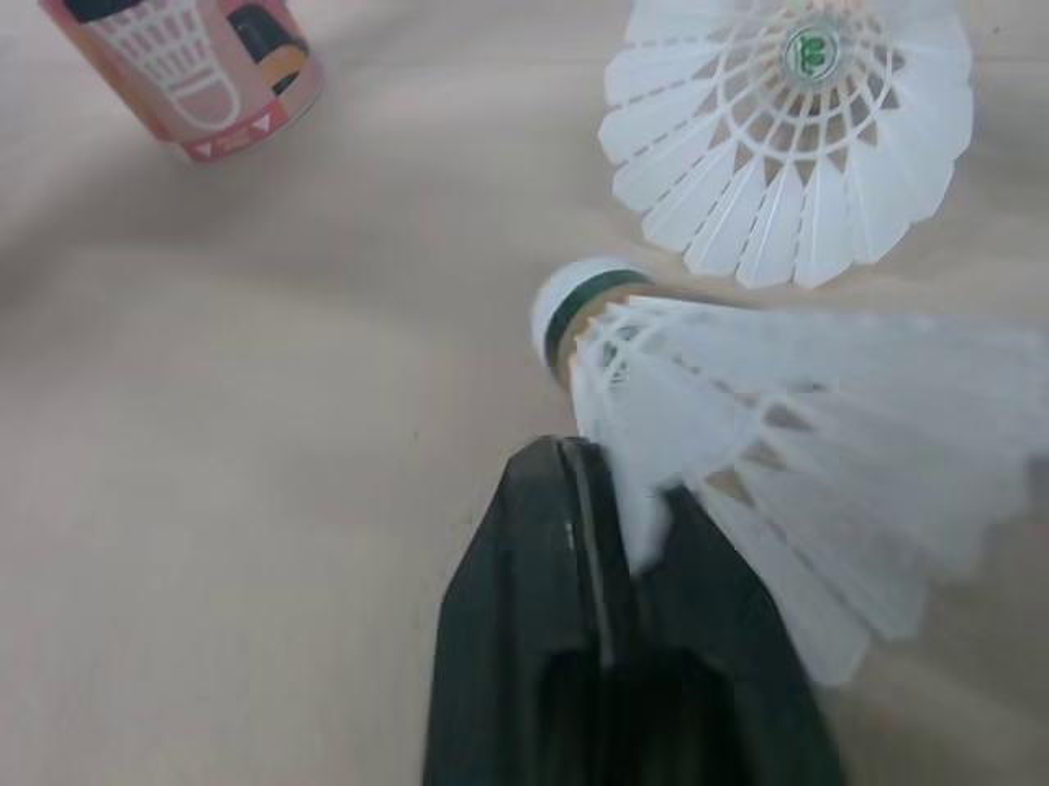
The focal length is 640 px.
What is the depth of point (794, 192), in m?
0.137
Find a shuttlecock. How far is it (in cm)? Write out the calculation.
Position in the image: (781, 131)
Edges: (602, 143), (969, 143)
Size in pixels = 969 - 602 = 367 px
True size ≈ 7.5 cm
Distance from the camera = focal length × true size / size in pixels = 640 × 7.5 / 367 = 13.1 cm
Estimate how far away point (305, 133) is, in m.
0.249
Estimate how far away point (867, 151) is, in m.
0.131
